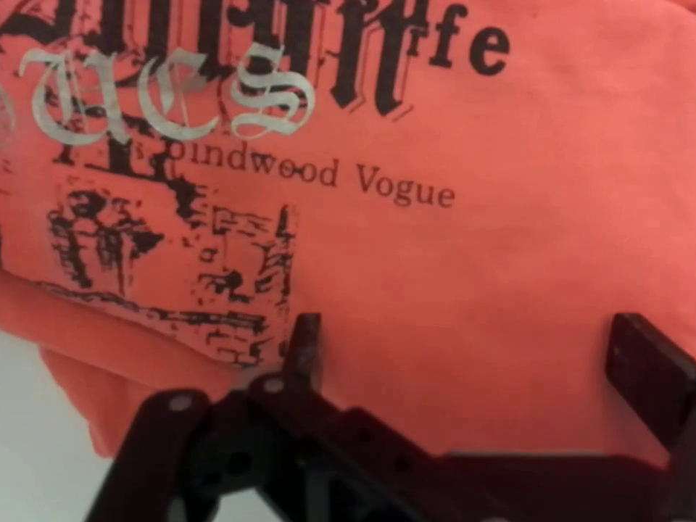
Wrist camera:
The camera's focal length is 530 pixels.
How far off is the cloth at [510, 238] from whoever took this picture?
A) 7.2 centimeters
B) 1.6 centimeters
C) 15.4 centimeters
D) 3.4 centimeters

C

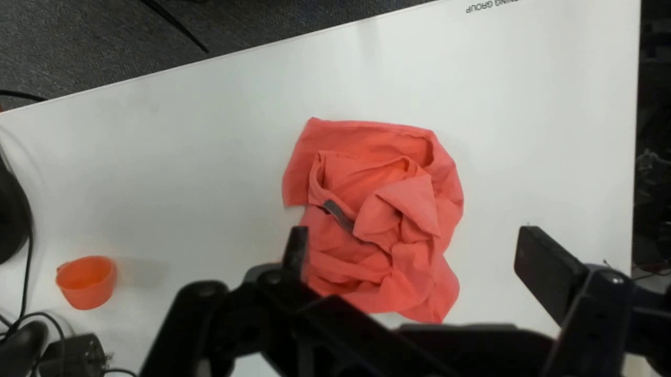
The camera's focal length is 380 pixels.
How far off is the surface at [237, 22] from whoever took this picture?
A) 109.7 centimeters
B) 50.5 centimeters

A

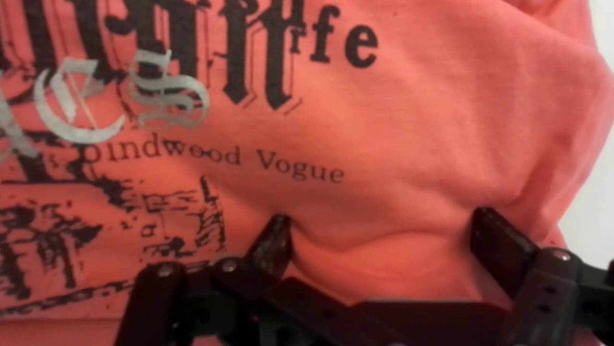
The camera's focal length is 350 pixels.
How far off is the surface at [208, 285] from whoever took this picture?
A) 21.7 centimeters
B) 11.2 centimeters

B

